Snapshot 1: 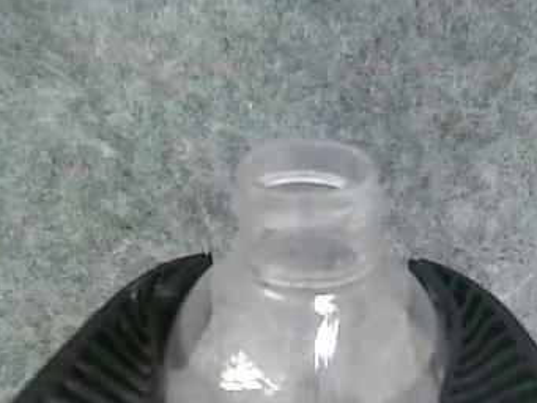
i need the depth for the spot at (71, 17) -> 6.6 inches or so.
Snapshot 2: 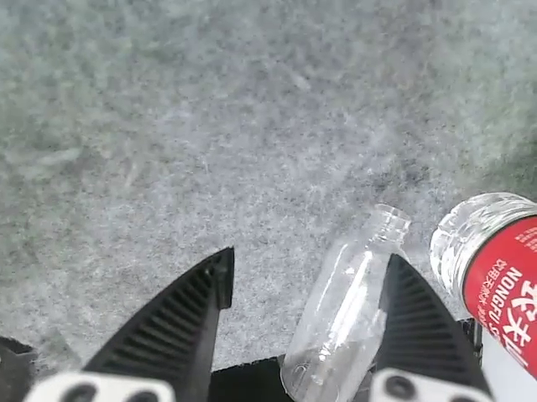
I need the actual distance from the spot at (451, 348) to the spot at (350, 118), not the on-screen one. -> Around 4.9 inches, point to point.
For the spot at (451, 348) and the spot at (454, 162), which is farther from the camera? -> Probably the spot at (454, 162).
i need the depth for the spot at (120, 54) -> Somewhere near 6.3 inches.
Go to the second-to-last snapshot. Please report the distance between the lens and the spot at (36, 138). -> 6.8 inches, roughly.
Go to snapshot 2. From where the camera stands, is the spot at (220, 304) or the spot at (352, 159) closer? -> It looks like the spot at (220, 304) is nearer.
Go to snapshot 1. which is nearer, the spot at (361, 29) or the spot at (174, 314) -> The spot at (174, 314) is closest.
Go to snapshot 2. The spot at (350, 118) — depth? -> Depth: 7.3 inches.
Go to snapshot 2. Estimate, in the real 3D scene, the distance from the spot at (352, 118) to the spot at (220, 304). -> About 4.5 inches, straight-line.
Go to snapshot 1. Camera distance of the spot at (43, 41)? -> The depth is 6.6 inches.
